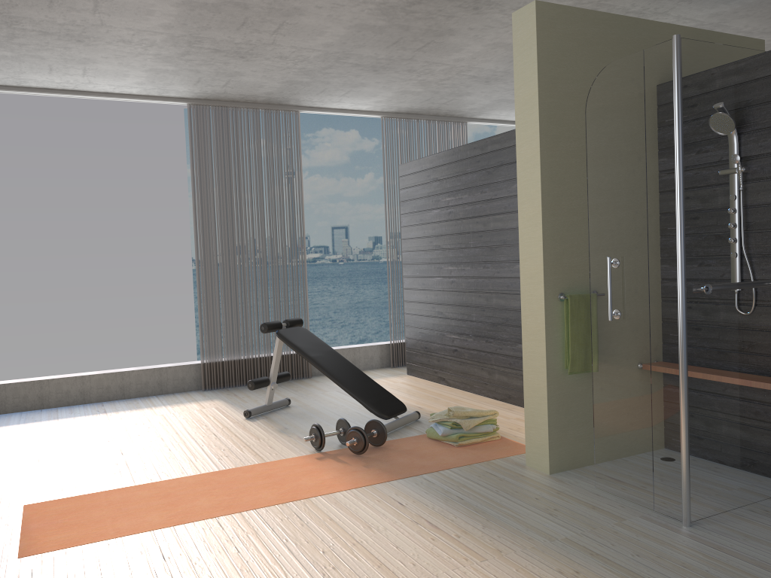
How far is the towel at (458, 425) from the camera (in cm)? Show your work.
Edge pixels: (435, 423), (497, 420)
Physical size ≈ 40.6 cm
Apparent size = √((497 − 435)² + (423 − 420)²) = 62 px
Focal length ≈ 670 px
Depth = focal length × physical size / apparent size = 670 × 40.6 / 62 = 438.7 cm
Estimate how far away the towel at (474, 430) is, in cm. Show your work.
Edge pixels: (430, 425), (496, 427)
Physical size ≈ 43.7 cm
Apparent size = √((496 − 430)² + (427 − 425)²) = 66 px
Depth = focal length × physical size / apparent size = 670 × 43.7 / 66 = 443.6 cm
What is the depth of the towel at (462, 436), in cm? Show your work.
Edge pixels: (426, 433), (500, 437)
Physical size ≈ 48.8 cm
Apparent size = √((500 − 426)² + (437 − 433)²) = 74 px
Depth = focal length × physical size / apparent size = 670 × 48.8 / 74 = 441.8 cm
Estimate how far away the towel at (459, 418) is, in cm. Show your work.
Edge pixels: (429, 416), (496, 422)
Physical size ≈ 44.0 cm
Apparent size = √((496 − 429)² + (422 − 416)²) = 67 px
Depth = focal length × physical size / apparent size = 670 × 44.0 / 67 = 440.0 cm
